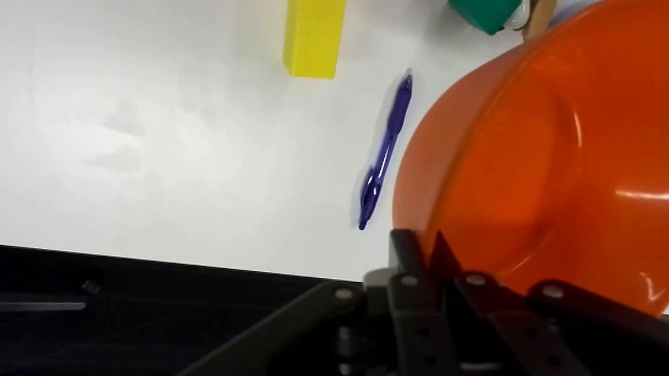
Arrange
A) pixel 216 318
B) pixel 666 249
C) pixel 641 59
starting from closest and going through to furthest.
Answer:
pixel 641 59 < pixel 666 249 < pixel 216 318

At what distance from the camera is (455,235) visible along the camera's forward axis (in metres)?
0.226

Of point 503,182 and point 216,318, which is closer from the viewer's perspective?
point 503,182

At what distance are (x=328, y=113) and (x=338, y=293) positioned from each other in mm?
251

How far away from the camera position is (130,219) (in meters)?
0.365

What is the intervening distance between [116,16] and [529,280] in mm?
279

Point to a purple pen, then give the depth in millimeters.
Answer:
(386, 150), 376 millimeters

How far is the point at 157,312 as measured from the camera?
4.746ft

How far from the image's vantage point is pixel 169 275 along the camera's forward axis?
54.41 inches

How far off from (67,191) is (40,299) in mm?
1176

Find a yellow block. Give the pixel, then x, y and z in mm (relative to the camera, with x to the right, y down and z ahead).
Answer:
(314, 25), at (-12, -98, 284)

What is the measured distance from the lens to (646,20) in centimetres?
17.0

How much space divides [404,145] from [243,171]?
13.3cm

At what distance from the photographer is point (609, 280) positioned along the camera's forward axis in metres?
0.224

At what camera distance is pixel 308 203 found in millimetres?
399

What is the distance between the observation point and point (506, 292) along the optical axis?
0.123 metres

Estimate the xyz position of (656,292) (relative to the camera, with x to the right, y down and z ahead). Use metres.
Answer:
(0.148, 0.048, 0.215)

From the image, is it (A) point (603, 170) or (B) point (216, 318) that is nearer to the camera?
(A) point (603, 170)

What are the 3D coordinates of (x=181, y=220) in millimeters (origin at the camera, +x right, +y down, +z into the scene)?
(-124, 26, 377)
